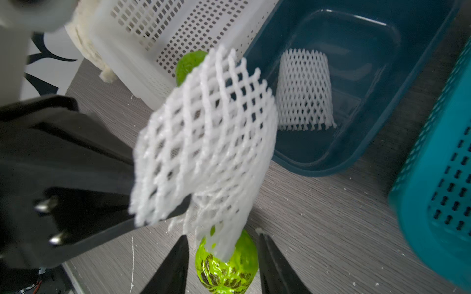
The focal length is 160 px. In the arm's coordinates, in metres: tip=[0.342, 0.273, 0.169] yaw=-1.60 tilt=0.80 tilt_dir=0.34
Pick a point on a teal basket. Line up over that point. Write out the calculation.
Teal basket: at (416, 196)
Going straight down, the gripper lands at: (265, 216)
Error right in the picture ≈ 0.109 m
Error up in the picture ≈ 0.025 m
Picture right, in the arm's axes = (cos(yaw), sin(yaw)) = (cos(-1.60), sin(-1.60)) = (-0.029, -1.000)
Picture up, in the arm's axes = (-sin(yaw), cos(yaw)) = (1.000, -0.029)
Move = error right * picture right + error up * picture up = 0.109 * (-0.029, -1.000) + 0.025 * (1.000, -0.029) = (0.022, -0.110) m
Target = tip + move = (0.342, 0.273) + (0.022, -0.110) = (0.364, 0.163) m
Length of the move = sqrt(0.022^2 + (-0.110)^2) = 0.112 m
Already lined up (within 0.02 m)? 0.112 >= 0.02, so no
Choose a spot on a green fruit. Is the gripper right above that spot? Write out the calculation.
Green fruit: at (226, 278)
Going straight down, the gripper lands at: (265, 216)
Error right in the picture ≈ -0.033 m
Error up in the picture ≈ -0.051 m
Picture right, in the arm's axes = (cos(yaw), sin(yaw)) = (cos(-1.60), sin(-1.60)) = (-0.029, -1.000)
Picture up, in the arm's axes = (-sin(yaw), cos(yaw)) = (1.000, -0.029)
Move = error right * picture right + error up * picture up = -0.033 * (-0.029, -1.000) + (-0.051) * (1.000, -0.029) = (-0.050, 0.034) m
Target = tip + move = (0.342, 0.273) + (-0.050, 0.034) = (0.292, 0.307) m
Length of the move = sqrt((-0.050)^2 + 0.034^2) = 0.060 m
Lined up (within 0.02 m)? 0.060 >= 0.02, so no
